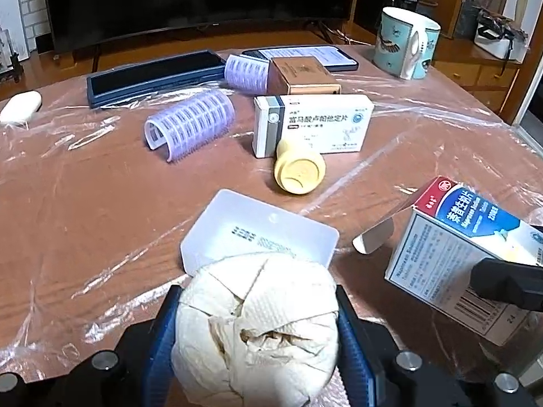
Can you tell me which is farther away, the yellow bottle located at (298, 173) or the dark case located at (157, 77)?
Looks like the dark case.
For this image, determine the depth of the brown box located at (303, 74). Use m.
Its depth is about 0.266 metres.
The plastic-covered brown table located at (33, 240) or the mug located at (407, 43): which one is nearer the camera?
The plastic-covered brown table is nearer.
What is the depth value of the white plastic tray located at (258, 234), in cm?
Maybe 19.5 centimetres.
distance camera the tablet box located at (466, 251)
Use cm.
About 13.0 centimetres from the camera.
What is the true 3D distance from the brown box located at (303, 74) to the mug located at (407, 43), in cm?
It comes to 21.8 centimetres.
